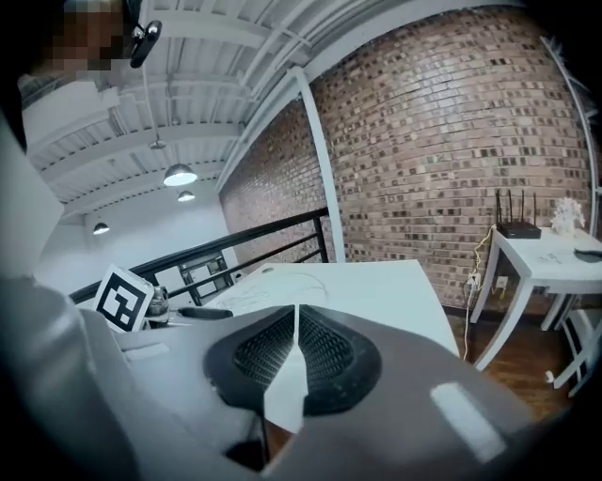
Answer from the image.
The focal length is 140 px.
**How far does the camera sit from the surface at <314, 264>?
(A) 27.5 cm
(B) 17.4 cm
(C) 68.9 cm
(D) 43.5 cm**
(C) 68.9 cm

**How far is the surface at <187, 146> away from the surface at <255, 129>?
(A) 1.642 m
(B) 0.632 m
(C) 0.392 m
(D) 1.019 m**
(A) 1.642 m

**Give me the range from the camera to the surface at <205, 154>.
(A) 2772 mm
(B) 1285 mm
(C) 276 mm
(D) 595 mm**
(A) 2772 mm

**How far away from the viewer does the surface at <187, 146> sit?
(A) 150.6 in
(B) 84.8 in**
(B) 84.8 in

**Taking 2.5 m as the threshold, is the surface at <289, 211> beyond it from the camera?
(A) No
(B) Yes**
(A) No

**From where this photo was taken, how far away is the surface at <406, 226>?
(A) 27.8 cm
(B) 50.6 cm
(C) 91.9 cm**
(C) 91.9 cm

